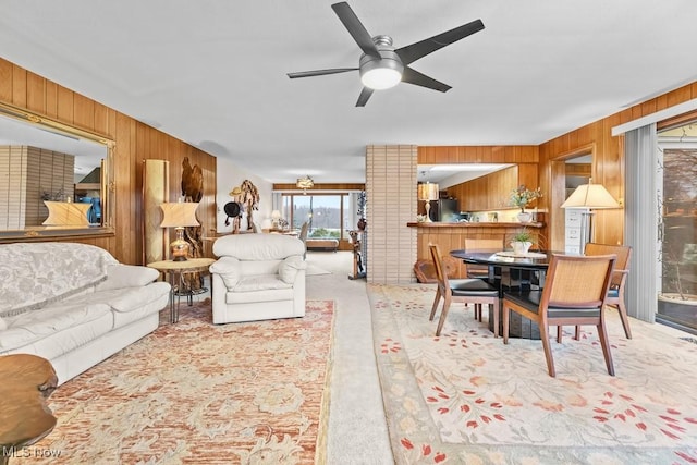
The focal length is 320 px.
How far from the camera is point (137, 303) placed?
2643mm

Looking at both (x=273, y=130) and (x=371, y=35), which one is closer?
(x=371, y=35)

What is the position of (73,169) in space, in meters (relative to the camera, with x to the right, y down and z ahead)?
(-2.76, -0.63, 3.21)

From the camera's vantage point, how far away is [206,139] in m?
5.17

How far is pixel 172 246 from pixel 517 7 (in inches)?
150

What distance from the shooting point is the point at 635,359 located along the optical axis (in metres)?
2.44

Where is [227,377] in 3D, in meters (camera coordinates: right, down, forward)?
(-0.82, 0.98, 2.17)

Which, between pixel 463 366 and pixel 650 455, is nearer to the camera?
pixel 650 455

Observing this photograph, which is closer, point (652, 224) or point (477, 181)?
point (652, 224)

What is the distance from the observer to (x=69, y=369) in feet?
6.89

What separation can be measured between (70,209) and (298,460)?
10.8 ft

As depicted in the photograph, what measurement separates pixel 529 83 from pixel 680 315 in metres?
3.05

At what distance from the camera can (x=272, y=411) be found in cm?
179

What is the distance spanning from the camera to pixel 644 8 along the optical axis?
194cm

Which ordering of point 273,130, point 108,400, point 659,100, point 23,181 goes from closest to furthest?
1. point 108,400
2. point 23,181
3. point 659,100
4. point 273,130

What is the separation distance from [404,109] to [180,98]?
97.5 inches

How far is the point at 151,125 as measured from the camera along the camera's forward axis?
14.4 feet

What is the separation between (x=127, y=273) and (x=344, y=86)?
2685mm

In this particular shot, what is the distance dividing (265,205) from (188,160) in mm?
4441

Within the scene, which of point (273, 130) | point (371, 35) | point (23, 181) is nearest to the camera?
point (371, 35)

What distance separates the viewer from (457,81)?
118 inches

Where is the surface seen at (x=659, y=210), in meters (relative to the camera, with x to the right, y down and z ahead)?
(3.49, -0.24, 3.59)

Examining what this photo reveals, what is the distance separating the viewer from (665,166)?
363cm
